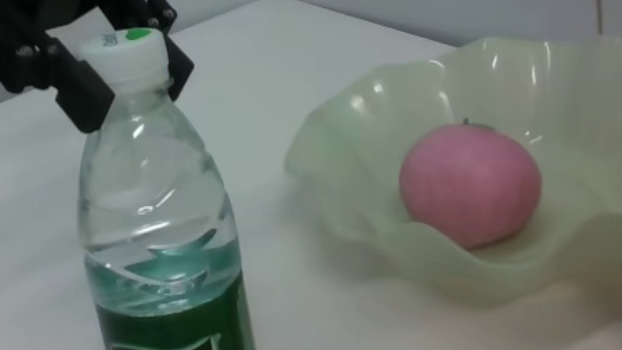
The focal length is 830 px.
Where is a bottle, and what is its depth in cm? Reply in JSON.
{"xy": [156, 217], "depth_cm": 29.2}
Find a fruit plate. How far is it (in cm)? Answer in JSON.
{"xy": [546, 93], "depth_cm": 49.6}
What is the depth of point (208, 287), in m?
0.29
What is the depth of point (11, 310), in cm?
49.2
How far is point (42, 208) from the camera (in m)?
0.60
